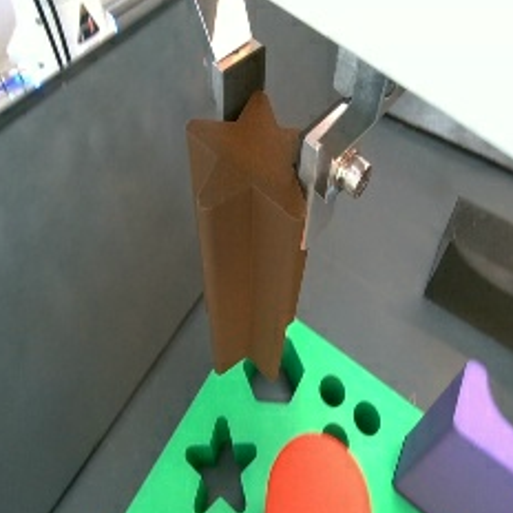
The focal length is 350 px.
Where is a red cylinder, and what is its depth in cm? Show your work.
Position in the image: (317, 491)
Opposite edges: (268, 480), (365, 480)
Span in pixels = 365 − 268 = 97 px
True span ≈ 4.7 cm
Distance from the camera = focal length × true span ÷ span in pixels = 350 × 4.7 ÷ 97 = 17.0 cm
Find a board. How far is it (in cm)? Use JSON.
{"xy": [211, 432], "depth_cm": 27.8}
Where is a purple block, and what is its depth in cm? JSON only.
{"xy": [480, 454], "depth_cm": 17.8}
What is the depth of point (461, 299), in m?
0.367
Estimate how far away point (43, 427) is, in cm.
29.0
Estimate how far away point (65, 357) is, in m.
0.304
